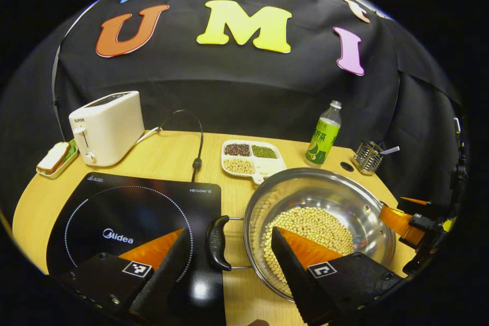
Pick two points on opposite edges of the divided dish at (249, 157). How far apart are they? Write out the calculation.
Real size ≈ 15.0 cm
Edge pixels: (220, 157), (286, 167)
Size in the image = √((286 - 220)² + (167 - 157)²) = 67 px
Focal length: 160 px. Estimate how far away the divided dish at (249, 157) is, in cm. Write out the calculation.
Distance = focal length × real size / size in the image = 160 × 15.0 / 67 = 35.8 cm
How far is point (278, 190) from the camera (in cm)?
22.9
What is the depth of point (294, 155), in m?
0.423
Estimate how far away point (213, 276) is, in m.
0.124
